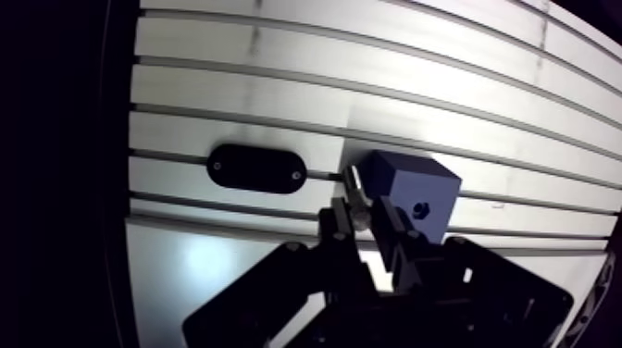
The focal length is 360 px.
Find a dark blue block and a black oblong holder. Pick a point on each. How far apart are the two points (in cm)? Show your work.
Dark blue block: pixel (417, 190), depth: about 32.0 cm
Black oblong holder: pixel (257, 168), depth: about 35.9 cm
Gap in the image plane: about 15.4 cm
Depth gap = 35.9 - 32.0 = 3.9 cm
Straight-line distance = sqrt(gap in the image plane^2 + depth gap^2) = sqrt(15.4^2 + 3.9^2) = 15.9 cm
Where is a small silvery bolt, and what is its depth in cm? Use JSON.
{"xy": [354, 188], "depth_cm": 18.7}
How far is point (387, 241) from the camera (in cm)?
14.8
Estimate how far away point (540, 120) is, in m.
0.381
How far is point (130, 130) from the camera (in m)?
0.346
